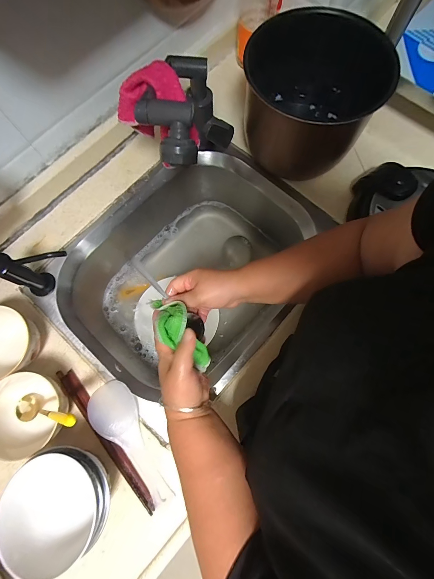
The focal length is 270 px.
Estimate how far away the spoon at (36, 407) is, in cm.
38.0
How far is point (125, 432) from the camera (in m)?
0.409
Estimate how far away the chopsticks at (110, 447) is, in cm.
42.2
